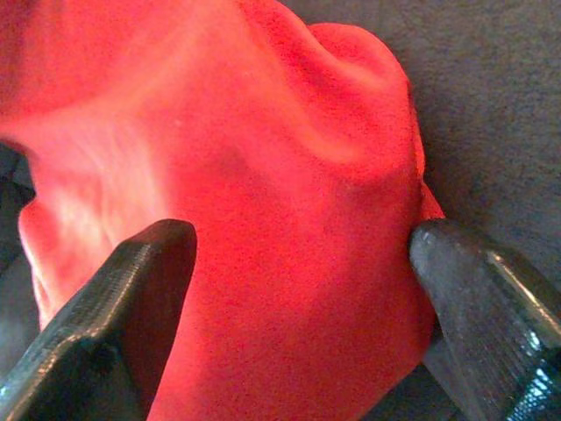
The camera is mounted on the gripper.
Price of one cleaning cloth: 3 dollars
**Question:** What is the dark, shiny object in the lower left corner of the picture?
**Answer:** A gripper finger

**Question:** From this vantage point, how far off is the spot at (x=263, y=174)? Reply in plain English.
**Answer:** About 10.8 cm.

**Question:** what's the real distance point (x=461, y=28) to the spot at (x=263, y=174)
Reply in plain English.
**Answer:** Estimated: 6.9 cm.

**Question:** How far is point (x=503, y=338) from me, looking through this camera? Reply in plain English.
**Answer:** Close to 6.4 cm.

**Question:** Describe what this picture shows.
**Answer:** A soft, bright red piece of fabric lies on a dark grey surface between two dark, shiny gripper fingers.

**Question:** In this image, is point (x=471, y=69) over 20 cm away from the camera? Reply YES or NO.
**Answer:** NO

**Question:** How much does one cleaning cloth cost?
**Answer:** 3 dollars

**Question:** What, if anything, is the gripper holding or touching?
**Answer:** The right finger appears to be touching a piece of soft fabric that is bright red.

